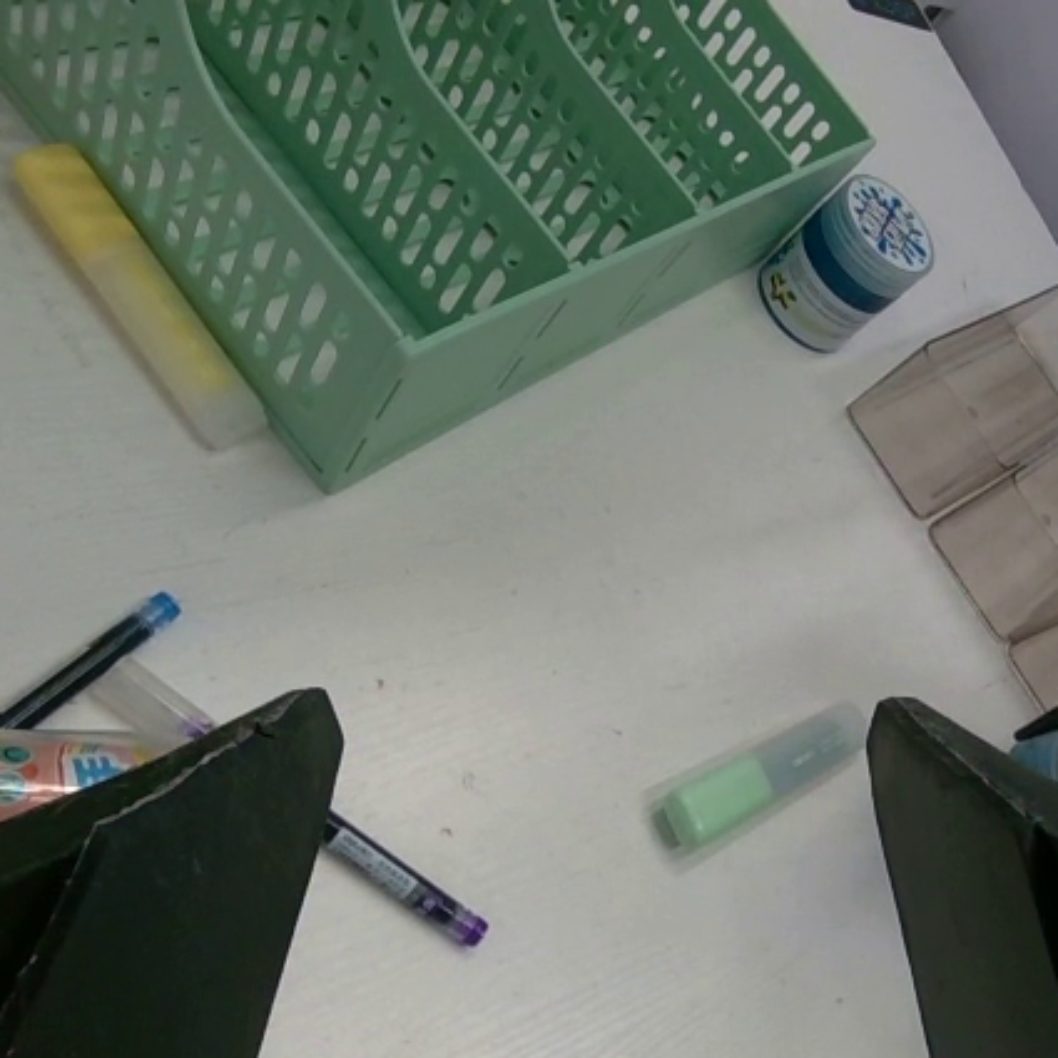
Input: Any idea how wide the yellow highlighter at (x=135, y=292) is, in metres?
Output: 0.024 m
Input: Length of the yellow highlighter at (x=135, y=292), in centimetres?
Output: 11.9 cm
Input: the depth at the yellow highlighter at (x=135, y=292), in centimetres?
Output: 33.2 cm
